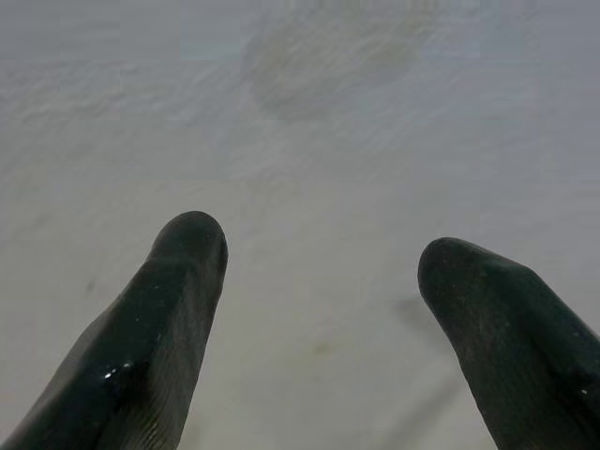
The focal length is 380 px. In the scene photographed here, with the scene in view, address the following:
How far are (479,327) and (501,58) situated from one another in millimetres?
143

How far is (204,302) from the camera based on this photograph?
0.276 feet

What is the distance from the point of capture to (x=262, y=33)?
14.2cm

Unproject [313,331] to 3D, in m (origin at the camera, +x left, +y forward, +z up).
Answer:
(-0.007, 0.268, -0.074)

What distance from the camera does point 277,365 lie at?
0.29m

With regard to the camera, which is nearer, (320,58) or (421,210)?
(320,58)

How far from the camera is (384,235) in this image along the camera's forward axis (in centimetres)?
22.3

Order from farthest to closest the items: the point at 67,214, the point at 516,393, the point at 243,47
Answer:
1. the point at 67,214
2. the point at 243,47
3. the point at 516,393

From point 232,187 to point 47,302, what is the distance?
0.386 feet

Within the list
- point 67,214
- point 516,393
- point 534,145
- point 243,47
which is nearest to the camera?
point 516,393

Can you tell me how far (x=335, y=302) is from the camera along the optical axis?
252 mm

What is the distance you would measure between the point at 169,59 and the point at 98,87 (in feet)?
0.09

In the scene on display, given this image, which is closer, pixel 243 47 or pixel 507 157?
pixel 243 47

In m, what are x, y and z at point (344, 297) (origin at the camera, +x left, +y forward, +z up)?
(-0.027, 0.251, -0.047)

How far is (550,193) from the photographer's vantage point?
0.23m

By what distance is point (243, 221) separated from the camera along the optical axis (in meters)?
0.20

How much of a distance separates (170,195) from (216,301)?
0.09m

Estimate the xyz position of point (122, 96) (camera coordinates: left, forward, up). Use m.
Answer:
(0.068, 0.143, 0.049)

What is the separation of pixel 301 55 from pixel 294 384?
0.831ft

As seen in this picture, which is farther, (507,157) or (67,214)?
(507,157)

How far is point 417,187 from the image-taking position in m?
0.21

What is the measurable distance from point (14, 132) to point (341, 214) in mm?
147

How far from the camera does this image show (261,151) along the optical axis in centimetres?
17.3
